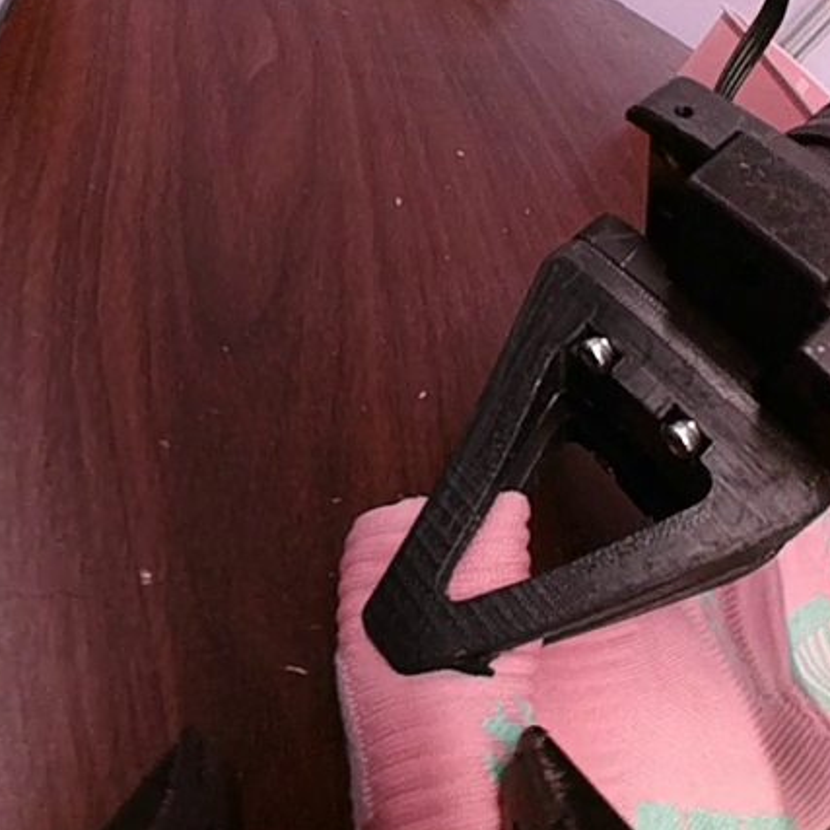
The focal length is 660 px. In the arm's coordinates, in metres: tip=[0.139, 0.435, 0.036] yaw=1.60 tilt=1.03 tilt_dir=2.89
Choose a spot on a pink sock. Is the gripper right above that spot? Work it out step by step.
Pink sock: pixel (702, 710)
Where the gripper would land: (306, 765)
Offset right in the picture ~ 0.095 m
Offset up in the picture ~ 0.005 m
Picture right, in the arm's axes = (cos(yaw), sin(yaw)) = (cos(1.60), sin(1.60)) = (-0.029, 1.000)
Picture up, in the arm's axes = (-sin(yaw), cos(yaw)) = (-1.000, -0.029)
Move = offset right * picture right + offset up * picture up = 0.095 * (-0.029, 1.000) + 0.005 * (-1.000, -0.029) = (-0.008, 0.095) m
New position = tip + move = (0.139, 0.435) + (-0.008, 0.095) = (0.131, 0.530) m
Distance to move = sqrt((-0.008)**2 + 0.095**2) = 0.095 m
Lined up (within 0.02 m)? 0.095 >= 0.02, so no
